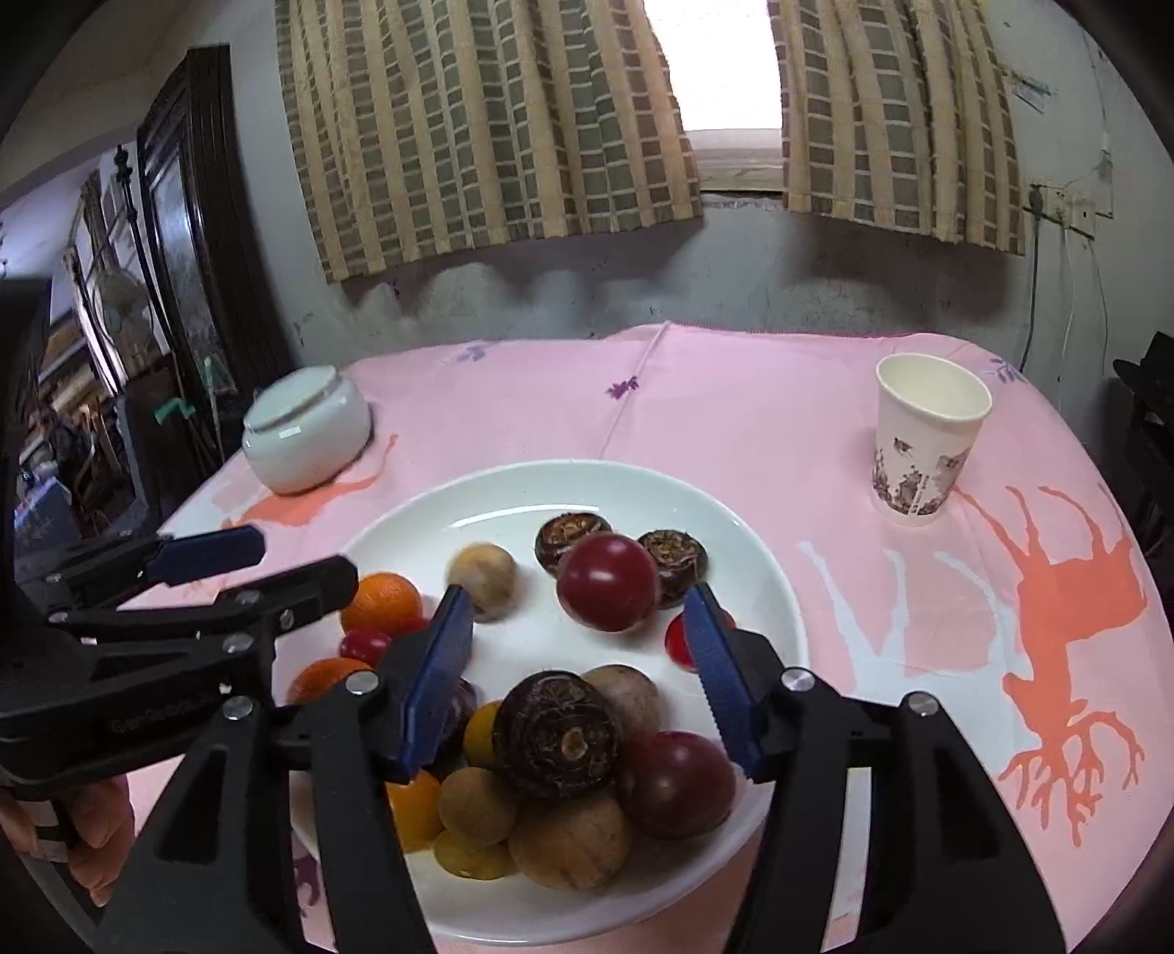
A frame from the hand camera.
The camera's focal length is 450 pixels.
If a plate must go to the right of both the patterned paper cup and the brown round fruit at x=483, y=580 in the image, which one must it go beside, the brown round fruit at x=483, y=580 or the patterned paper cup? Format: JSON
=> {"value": "the patterned paper cup"}
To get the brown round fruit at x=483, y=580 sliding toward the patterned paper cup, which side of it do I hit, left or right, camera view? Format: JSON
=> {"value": "left"}
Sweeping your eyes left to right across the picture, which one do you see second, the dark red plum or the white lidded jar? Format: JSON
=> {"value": "the dark red plum"}
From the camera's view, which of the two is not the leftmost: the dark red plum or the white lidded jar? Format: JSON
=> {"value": "the dark red plum"}
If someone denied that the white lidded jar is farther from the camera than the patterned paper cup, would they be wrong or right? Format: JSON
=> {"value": "wrong"}
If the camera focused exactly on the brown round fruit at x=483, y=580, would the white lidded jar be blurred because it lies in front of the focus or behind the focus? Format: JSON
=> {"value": "behind the focus"}
